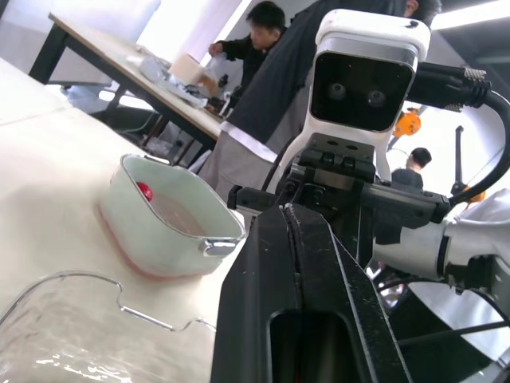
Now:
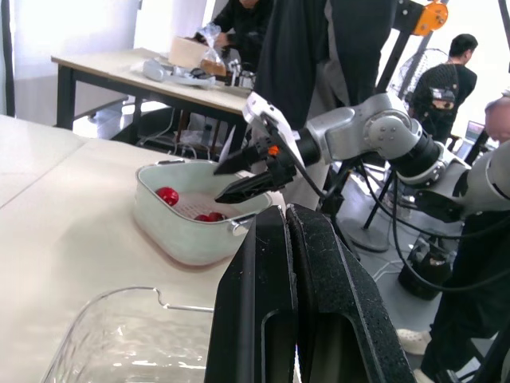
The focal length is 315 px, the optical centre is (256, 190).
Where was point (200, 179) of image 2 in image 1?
[177, 188]
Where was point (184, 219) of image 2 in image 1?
[160, 221]
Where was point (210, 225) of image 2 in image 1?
[183, 236]
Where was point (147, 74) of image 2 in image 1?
[143, 71]
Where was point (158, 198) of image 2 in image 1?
[138, 190]
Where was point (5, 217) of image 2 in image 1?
out of view
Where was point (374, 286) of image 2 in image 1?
on the gripper
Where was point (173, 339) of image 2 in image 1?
[108, 348]
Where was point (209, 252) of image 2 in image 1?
[170, 264]
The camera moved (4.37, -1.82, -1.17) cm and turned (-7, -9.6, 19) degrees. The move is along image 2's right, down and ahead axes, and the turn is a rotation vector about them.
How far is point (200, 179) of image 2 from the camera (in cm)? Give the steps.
In image 1: (177, 188)
Lens distortion: small
With the camera's turn undone = (177, 188) rotated by (7, 9.6, -19) degrees = (228, 167)
Shift in x = 228 − 200 = 28 px
Pixels from centre = 228 − 256 = -28 px
Depth = (focal length × move right − pixels from centre × move ahead) / shift = (315 × 4.37 − (-28) × (-1.17)) / 28 = (1376.55 − 32.76) / 28 = 1343.79 / 28 = 48.0 cm
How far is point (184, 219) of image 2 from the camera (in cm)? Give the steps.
In image 1: (160, 221)
Lens distortion: small
With the camera's turn undone = (160, 221) rotated by (7, 9.6, -19) degrees = (223, 202)
Shift in x = 223 − 184 = 39 px
Pixels from centre = 223 − 256 = -33 px
Depth = (focal length × move right − pixels from centre × move ahead) / shift = (315 × 4.37 − (-33) × (-1.17)) / 39 = (1376.55 − 38.61) / 39 = 1337.94 / 39 = 34.3 cm
